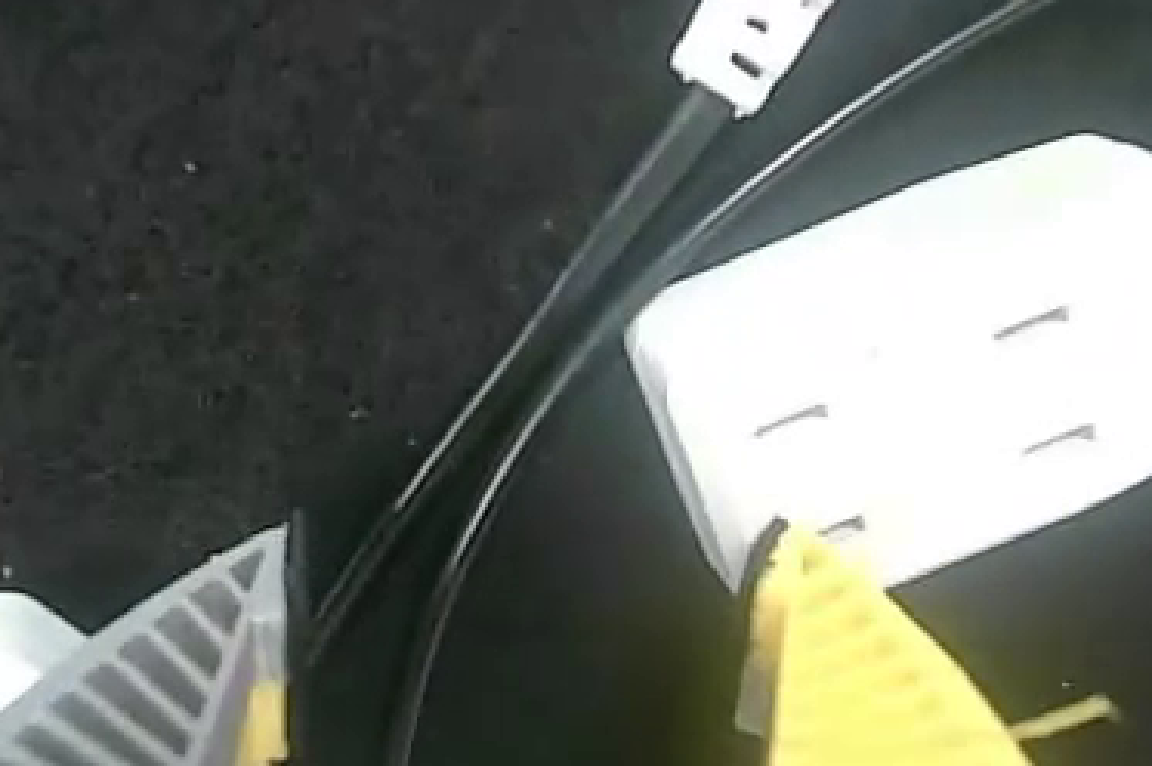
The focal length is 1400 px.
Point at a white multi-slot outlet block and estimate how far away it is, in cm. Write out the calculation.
Pixel: (949, 359)
Edges: (907, 190), (1040, 526)
Apparent size = √((1040 − 907)² + (526 − 190)²) = 361 px
Actual size ≈ 3.0 cm
Depth = focal length × actual size / apparent size = 1400 × 3.0 / 361 = 11.6 cm
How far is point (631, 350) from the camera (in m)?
0.119
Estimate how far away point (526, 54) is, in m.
0.126
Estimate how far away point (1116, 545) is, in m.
0.139
